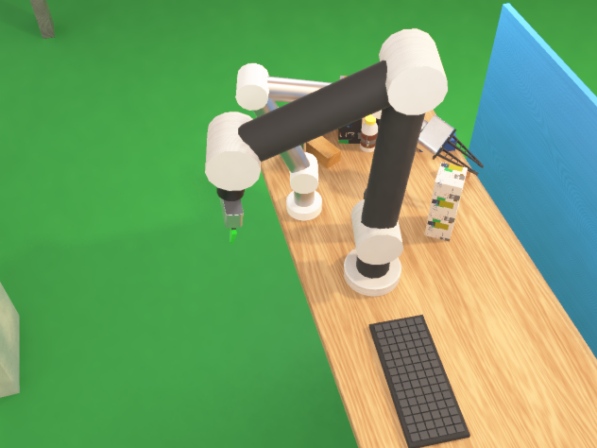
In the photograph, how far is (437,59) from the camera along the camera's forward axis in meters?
1.18

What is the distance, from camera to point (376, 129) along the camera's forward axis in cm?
190.3

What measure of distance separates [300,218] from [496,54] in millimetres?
846

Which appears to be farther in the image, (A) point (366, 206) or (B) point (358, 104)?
(A) point (366, 206)

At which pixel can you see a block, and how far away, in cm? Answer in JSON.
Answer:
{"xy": [324, 151], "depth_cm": 189.7}

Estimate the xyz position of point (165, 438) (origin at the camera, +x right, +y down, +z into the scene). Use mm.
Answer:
(-452, 728, 2284)

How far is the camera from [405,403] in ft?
4.62

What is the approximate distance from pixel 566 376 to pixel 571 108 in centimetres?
71.3

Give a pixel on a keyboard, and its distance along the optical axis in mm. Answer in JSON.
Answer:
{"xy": [417, 383], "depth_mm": 1438}

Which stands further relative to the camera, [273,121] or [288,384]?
[288,384]

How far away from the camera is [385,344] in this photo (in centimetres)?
150.3

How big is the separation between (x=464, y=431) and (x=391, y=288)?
37.9cm

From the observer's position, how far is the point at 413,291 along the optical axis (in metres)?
1.62

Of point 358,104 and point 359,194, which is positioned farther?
point 359,194

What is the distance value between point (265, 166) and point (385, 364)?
2.323 feet

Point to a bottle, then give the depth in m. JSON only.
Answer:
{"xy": [368, 134], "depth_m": 1.904}

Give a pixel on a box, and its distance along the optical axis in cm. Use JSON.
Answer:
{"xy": [445, 200], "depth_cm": 162.5}

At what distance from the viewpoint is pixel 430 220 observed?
1.69 m

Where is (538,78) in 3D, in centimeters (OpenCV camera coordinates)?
(67.1, -40.5, 187.3)

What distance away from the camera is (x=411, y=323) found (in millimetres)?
1538

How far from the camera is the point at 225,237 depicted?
9.449 ft
